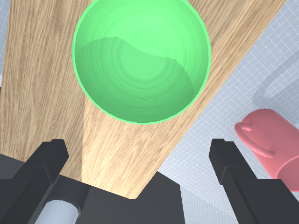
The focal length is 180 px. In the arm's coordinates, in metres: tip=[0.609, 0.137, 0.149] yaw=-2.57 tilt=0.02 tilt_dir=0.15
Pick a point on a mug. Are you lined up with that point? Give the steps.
Mug: pixel (275, 141)
Going straight down, the gripper lands at: (147, 79)
Gap right in the picture: about 0.172 m
Gap up in the picture: about -0.062 m
Picture right, in the arm's axes = (cos(yaw), sin(yaw)) = (cos(-2.57), sin(-2.57)) = (-0.841, -0.541)
Picture up, in the arm's axes = (-sin(yaw), cos(yaw)) = (0.541, -0.841)
Move = gap right * picture right + gap up * picture up = 0.172 * (-0.841, -0.541) + (-0.062) * (0.541, -0.841) = (-0.178, -0.041) m
Target = tip + move = (0.609, 0.137) + (-0.178, -0.041) = (0.431, 0.096) m
Length of the move = sqrt((-0.178)^2 + (-0.041)^2) = 0.183 m
Lined up (within 0.02 m)? 0.183 >= 0.02, so no
